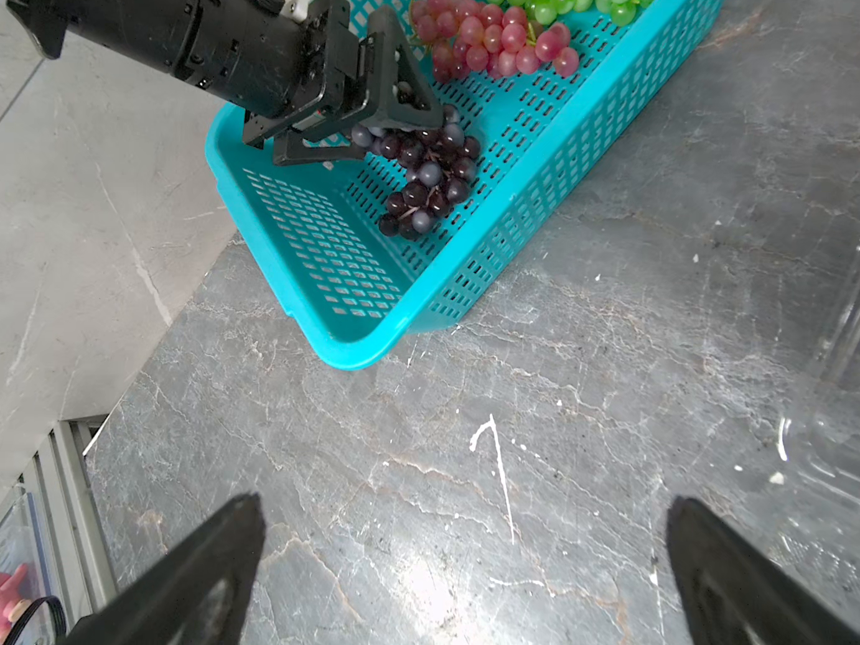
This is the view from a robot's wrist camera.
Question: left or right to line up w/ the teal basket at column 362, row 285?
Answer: left

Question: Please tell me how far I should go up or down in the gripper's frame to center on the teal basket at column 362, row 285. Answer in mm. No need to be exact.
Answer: down 45

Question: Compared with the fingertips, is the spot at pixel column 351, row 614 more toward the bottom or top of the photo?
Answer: bottom

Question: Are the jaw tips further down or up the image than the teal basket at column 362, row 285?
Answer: down

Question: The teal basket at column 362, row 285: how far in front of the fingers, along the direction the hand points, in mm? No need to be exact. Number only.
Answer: 191

